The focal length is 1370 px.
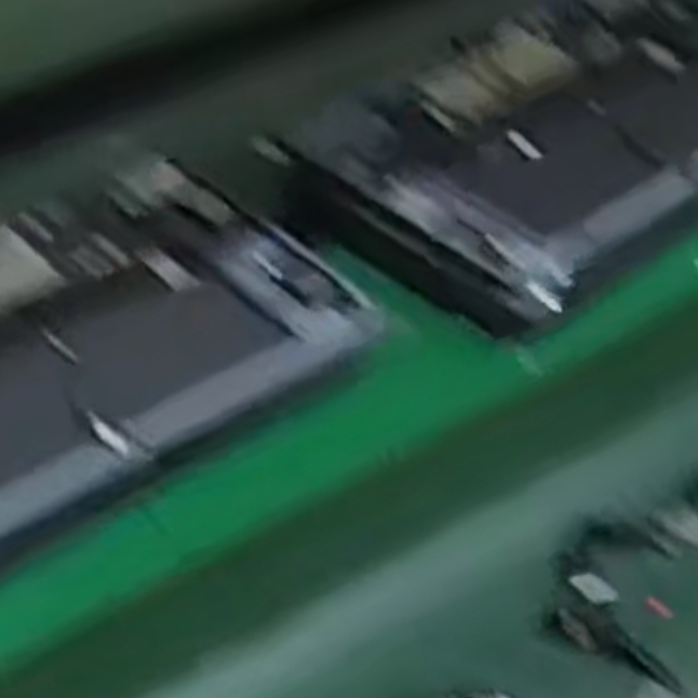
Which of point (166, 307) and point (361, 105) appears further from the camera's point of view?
point (361, 105)

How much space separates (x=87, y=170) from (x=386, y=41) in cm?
21.5

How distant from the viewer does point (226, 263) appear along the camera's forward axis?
1.958 feet

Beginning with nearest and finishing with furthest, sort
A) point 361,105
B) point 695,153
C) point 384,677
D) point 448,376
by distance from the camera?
point 384,677 < point 448,376 < point 695,153 < point 361,105

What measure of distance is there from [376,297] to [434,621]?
6.12 inches

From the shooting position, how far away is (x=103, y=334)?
55.9 cm

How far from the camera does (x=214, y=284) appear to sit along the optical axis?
58.6cm

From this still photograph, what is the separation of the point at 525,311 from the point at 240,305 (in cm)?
11.9

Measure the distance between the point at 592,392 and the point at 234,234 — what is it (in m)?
0.174

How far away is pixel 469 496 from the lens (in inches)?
20.42

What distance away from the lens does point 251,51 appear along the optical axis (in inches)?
31.85

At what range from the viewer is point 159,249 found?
0.602 metres

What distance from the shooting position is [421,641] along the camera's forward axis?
1.557ft

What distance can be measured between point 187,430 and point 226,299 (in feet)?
0.258

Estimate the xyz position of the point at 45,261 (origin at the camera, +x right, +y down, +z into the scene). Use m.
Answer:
(-0.130, -0.037, 0.593)

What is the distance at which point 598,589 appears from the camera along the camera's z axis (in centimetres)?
48.1

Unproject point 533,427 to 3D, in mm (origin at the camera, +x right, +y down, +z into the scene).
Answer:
(72, 31, 541)

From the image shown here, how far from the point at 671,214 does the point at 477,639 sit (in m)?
0.230

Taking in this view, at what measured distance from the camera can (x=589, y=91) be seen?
0.705 meters

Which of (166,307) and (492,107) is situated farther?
(492,107)

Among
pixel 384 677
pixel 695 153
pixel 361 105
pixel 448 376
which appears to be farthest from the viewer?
pixel 361 105

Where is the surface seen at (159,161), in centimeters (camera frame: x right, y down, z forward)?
(-8.9, -8.8, 65.3)
